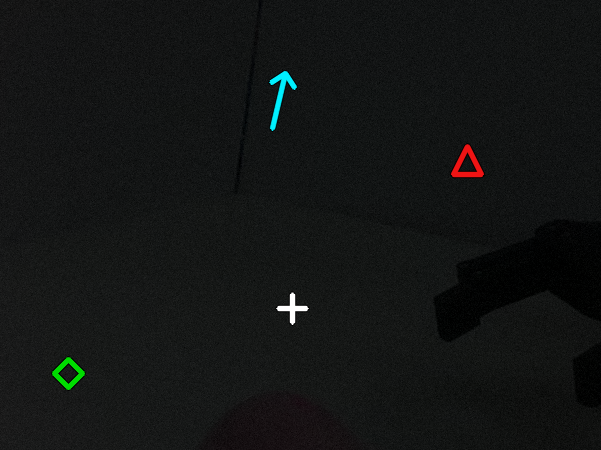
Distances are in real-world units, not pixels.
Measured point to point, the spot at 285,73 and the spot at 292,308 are 289 mm apart.
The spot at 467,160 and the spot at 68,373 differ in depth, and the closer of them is the spot at 68,373.
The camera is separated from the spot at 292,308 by 631 mm.
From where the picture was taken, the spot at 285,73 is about 871 mm away.
